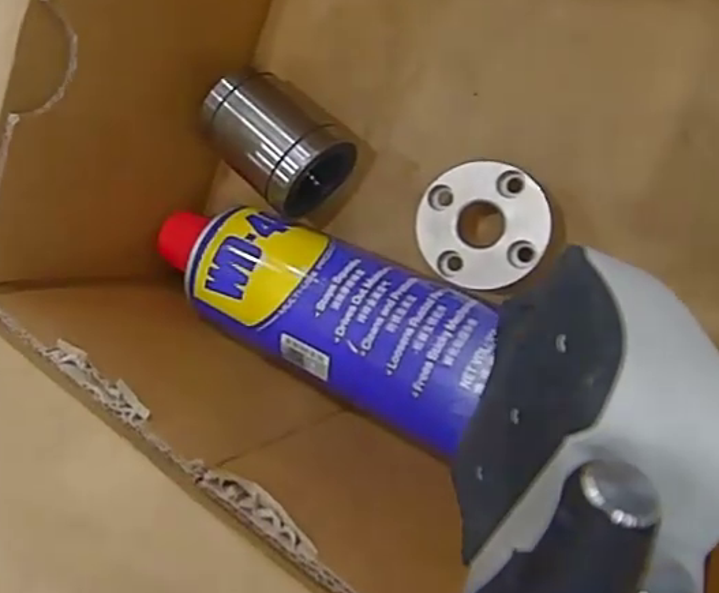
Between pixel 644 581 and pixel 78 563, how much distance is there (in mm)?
207

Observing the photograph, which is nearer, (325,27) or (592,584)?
(592,584)

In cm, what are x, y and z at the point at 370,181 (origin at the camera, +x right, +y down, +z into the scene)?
(0.4, -5.8, 34.6)

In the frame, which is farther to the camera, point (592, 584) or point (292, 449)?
point (292, 449)

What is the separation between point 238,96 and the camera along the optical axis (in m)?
0.317

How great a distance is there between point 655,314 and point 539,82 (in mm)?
241

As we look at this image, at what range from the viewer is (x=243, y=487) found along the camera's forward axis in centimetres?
22.3

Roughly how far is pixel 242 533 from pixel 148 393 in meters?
0.080

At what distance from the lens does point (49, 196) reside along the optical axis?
0.282m

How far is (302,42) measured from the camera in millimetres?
357

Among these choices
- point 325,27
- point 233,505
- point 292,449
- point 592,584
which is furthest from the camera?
point 325,27

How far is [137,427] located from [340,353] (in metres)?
0.092

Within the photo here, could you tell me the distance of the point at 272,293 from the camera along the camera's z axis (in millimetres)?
298

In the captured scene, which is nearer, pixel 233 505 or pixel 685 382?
pixel 685 382

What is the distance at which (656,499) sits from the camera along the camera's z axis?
0.078 metres

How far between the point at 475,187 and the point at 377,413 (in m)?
0.107

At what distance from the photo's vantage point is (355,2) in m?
0.342

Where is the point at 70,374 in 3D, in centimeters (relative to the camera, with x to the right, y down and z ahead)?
(-11.7, 3.3, 24.9)

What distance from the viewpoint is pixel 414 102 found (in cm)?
33.2

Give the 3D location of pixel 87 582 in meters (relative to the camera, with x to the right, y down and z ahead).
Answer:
(-0.097, 0.105, 0.225)

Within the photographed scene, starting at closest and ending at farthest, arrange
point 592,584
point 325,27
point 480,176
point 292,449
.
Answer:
point 592,584
point 292,449
point 480,176
point 325,27

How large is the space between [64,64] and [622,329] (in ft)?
0.856

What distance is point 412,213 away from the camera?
33.6 cm
